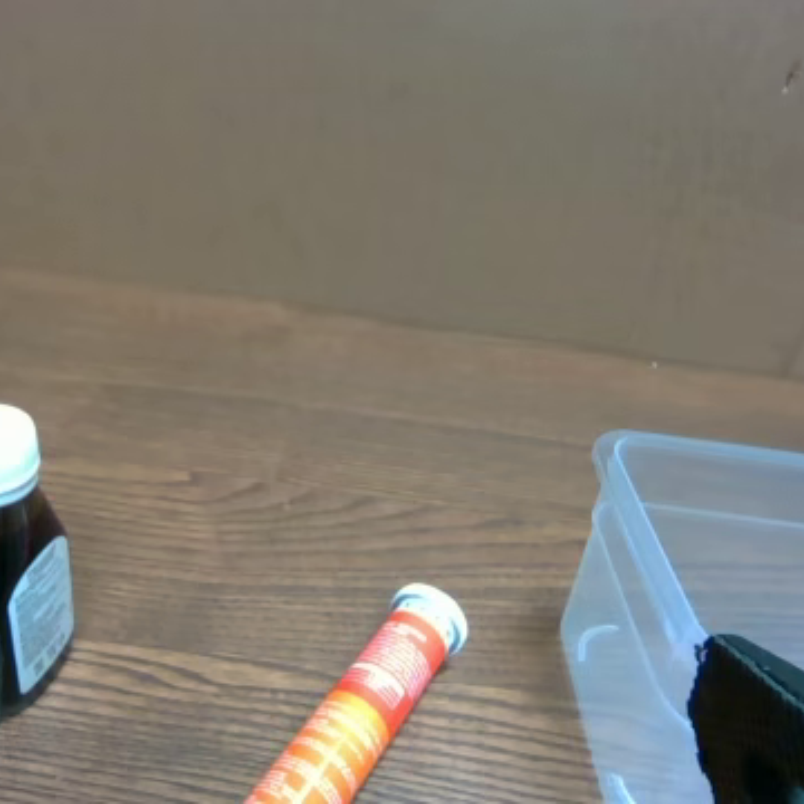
the orange tube at pixel <320, 771> separation from fingertips (cm) = 15.4
